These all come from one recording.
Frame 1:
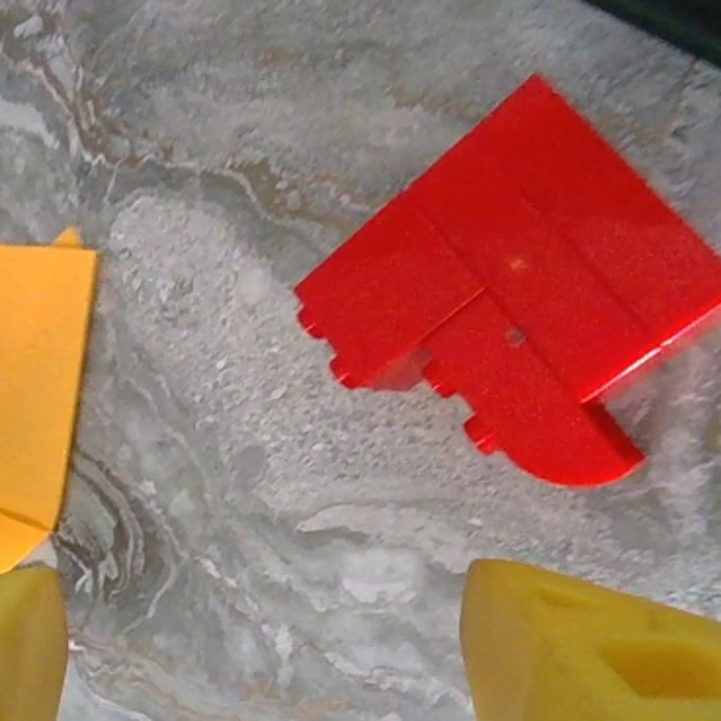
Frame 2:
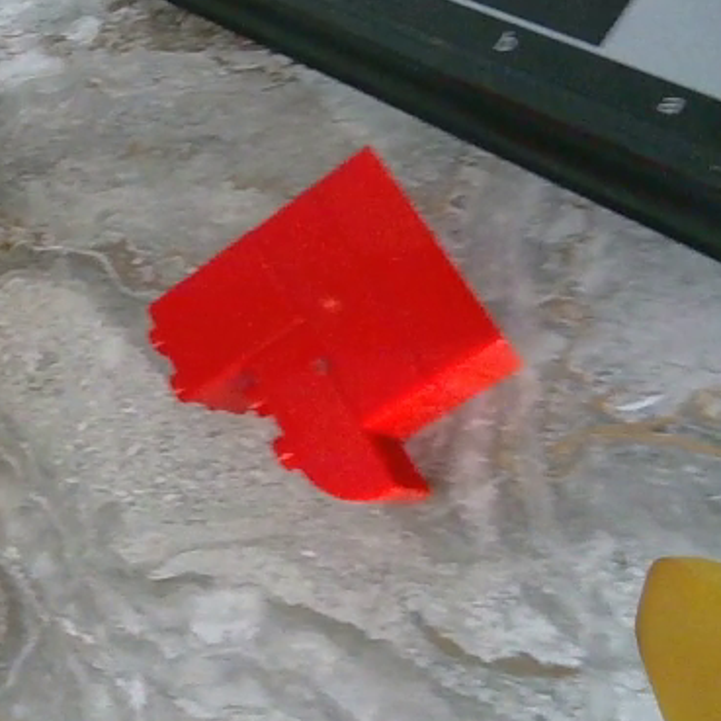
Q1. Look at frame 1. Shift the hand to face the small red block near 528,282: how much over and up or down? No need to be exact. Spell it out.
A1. six centimetres right and one centimetre up

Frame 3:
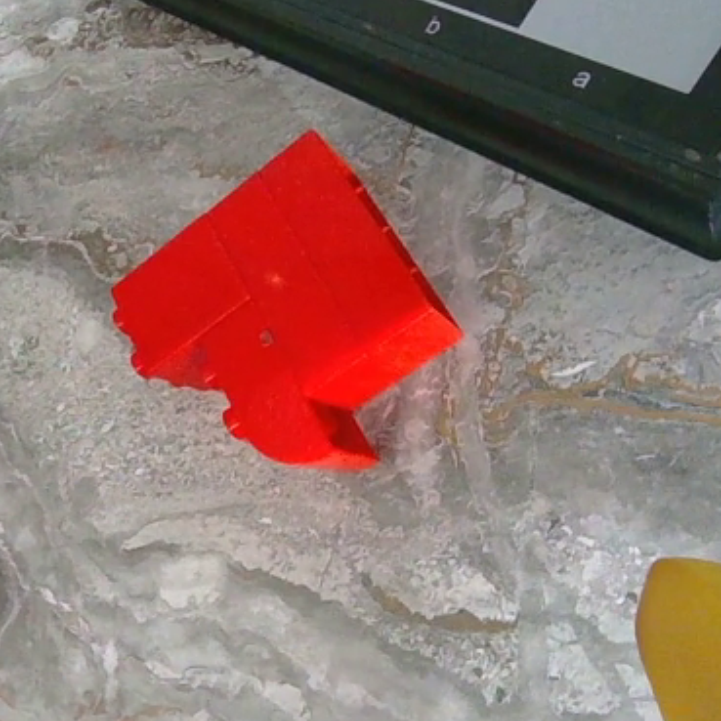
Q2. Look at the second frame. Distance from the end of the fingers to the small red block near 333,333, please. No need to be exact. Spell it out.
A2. ten centimetres

